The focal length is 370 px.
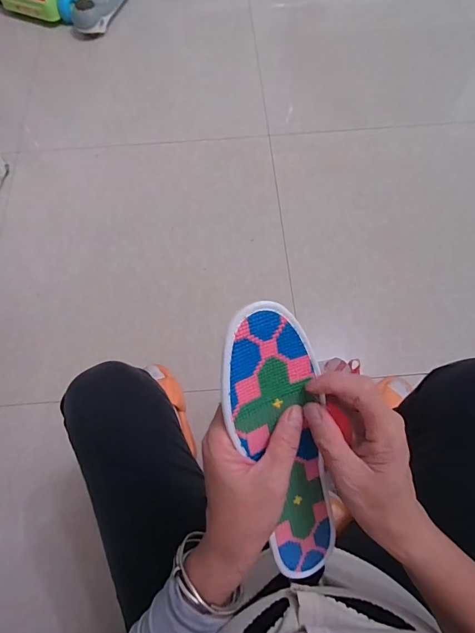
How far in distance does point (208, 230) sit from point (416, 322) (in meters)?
0.617

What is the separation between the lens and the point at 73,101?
1307 millimetres

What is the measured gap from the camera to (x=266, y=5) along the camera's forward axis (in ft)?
5.182

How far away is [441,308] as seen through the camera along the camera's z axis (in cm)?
98.9

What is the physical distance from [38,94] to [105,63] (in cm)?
27.3

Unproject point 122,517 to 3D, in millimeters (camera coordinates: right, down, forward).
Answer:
(-133, 232, 431)

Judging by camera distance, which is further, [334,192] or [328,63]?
[328,63]

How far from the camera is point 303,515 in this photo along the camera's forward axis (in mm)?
291

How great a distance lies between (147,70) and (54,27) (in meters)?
0.449

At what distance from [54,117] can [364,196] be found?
106.0 centimetres

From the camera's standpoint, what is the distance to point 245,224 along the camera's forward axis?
42.20 inches

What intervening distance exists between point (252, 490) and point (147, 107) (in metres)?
1.369

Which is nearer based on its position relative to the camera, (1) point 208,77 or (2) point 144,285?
(2) point 144,285

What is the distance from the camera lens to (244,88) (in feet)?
4.275

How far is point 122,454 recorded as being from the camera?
1.438 ft

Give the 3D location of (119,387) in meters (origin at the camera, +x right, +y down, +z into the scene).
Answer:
(-0.142, 0.085, 0.447)

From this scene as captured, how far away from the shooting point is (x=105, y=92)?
52.17 inches

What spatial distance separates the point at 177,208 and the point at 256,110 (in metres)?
0.469

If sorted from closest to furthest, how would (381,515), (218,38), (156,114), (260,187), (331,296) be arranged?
(381,515), (331,296), (260,187), (156,114), (218,38)

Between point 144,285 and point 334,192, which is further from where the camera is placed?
point 334,192

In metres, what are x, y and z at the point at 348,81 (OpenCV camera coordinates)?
(0.380, -0.805, 1.276)

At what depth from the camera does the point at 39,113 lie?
126.9 cm

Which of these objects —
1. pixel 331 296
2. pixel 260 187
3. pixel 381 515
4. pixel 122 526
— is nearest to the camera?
pixel 381 515
